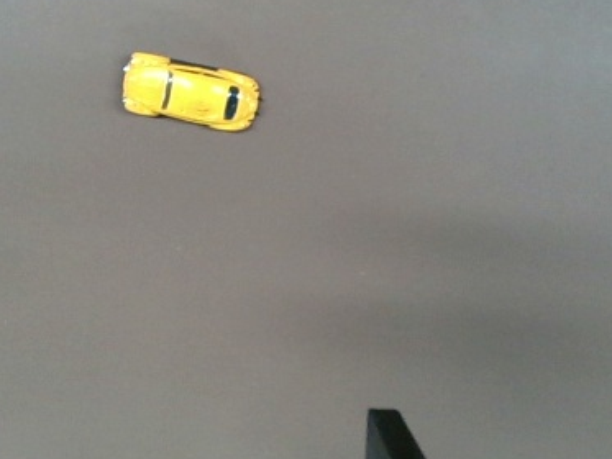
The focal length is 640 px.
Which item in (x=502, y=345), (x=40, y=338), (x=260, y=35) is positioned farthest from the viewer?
(x=502, y=345)

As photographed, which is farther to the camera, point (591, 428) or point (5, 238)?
point (591, 428)

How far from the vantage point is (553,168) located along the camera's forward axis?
1.788ft

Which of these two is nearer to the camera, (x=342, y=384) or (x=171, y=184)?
(x=171, y=184)

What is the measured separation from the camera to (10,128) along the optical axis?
19.48 inches

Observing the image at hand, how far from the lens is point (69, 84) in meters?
0.49

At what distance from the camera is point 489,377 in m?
0.59

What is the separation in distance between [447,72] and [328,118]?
100 millimetres

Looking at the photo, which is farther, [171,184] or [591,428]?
[591,428]

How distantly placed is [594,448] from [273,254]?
13.49 inches

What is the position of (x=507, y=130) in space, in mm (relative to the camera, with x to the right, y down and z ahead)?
(162, -81, 533)

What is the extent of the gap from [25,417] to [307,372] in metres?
0.26

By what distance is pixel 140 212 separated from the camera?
0.52 m

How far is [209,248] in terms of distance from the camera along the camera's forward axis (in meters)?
0.54

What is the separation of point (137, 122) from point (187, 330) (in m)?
0.19

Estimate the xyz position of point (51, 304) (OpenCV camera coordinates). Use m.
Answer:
(-0.222, 0.066, 0.536)

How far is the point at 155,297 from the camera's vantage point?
543 mm

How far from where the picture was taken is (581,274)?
571 millimetres

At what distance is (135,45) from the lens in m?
0.49

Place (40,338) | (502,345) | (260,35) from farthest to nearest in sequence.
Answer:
(502,345)
(40,338)
(260,35)

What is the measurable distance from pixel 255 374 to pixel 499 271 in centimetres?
22.8

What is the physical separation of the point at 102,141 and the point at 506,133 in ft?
1.08

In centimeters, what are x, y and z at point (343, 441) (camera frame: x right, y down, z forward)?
(3.2, 19.2, 59.4)
